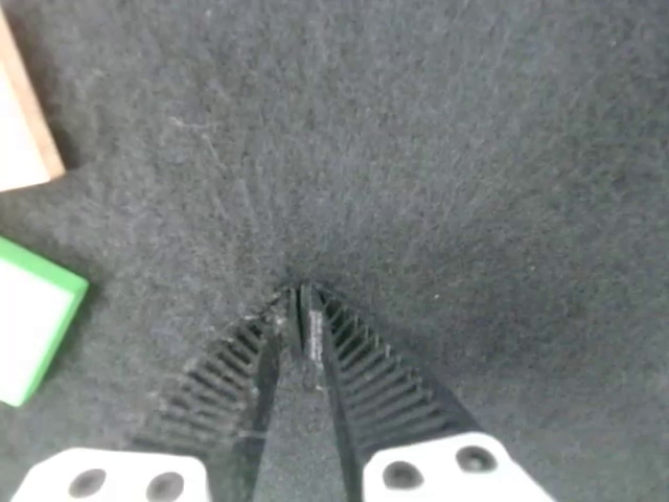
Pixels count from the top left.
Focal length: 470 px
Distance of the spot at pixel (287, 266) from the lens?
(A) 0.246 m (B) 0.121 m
(B) 0.121 m
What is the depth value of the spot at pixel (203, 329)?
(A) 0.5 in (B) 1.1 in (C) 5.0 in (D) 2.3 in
(C) 5.0 in
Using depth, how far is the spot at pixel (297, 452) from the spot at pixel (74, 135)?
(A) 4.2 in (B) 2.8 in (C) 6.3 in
(A) 4.2 in
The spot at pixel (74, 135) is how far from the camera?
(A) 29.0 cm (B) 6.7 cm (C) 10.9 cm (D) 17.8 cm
(C) 10.9 cm
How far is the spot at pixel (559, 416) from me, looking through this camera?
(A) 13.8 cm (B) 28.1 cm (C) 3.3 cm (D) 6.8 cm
(A) 13.8 cm
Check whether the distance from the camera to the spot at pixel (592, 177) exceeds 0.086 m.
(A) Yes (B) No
(A) Yes
